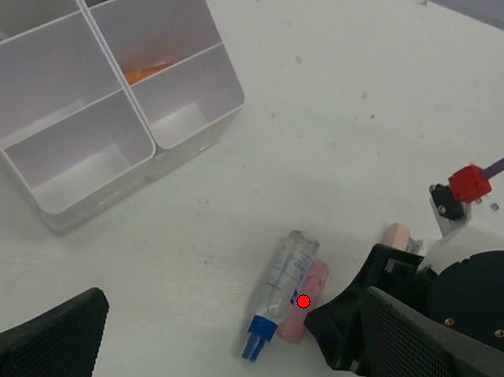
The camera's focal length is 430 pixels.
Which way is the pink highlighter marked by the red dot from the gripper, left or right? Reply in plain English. It's right for the pink highlighter marked by the red dot.
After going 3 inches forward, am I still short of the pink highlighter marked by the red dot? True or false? true
